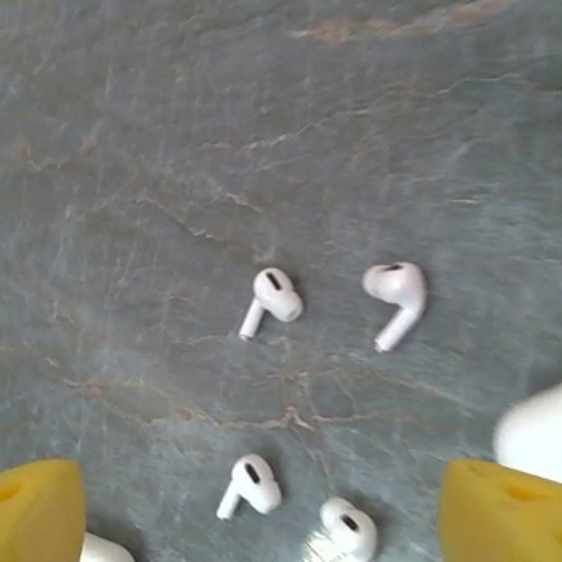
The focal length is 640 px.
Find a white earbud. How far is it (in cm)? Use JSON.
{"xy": [395, 284], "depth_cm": 22.0}
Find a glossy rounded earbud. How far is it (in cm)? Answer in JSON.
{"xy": [348, 526], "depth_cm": 21.6}
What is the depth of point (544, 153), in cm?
21.1
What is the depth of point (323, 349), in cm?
25.0
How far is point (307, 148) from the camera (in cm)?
27.3
